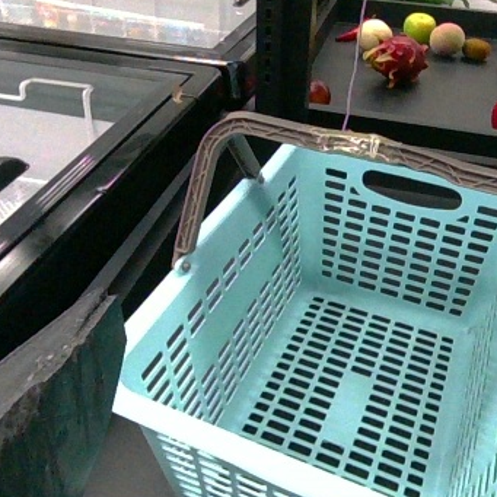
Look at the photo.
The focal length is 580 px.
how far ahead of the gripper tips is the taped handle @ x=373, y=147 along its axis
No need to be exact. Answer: 28 cm
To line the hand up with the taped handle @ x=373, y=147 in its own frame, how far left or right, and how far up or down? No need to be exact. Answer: right: 4 cm, then down: 10 cm
